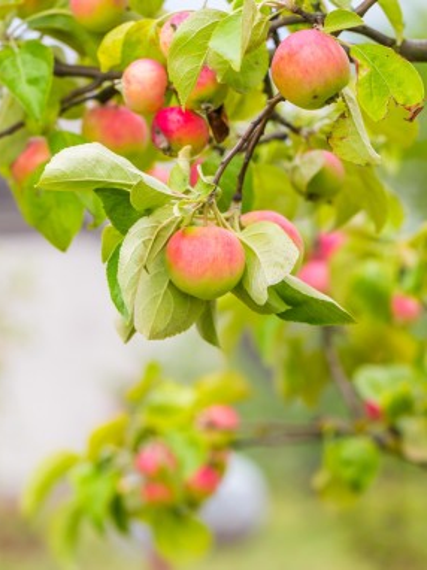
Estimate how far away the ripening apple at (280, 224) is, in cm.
187.5
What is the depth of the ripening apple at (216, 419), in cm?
294.2
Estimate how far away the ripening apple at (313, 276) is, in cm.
274.9
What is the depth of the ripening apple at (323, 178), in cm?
205.3
